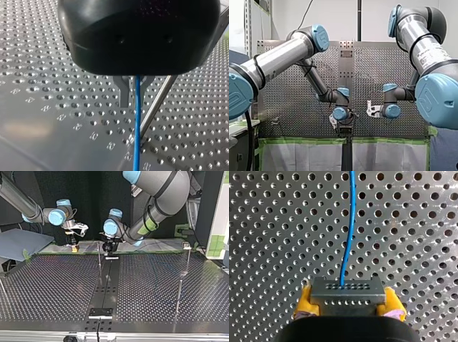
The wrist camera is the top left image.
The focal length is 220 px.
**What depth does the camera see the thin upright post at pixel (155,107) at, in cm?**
20.2 cm

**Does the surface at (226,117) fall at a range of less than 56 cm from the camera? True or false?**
true

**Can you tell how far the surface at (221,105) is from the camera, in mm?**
345 mm

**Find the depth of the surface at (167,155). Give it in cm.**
22.8 cm

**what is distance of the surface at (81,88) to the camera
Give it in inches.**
10.9 in

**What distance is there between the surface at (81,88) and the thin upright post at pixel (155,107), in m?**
0.111 m

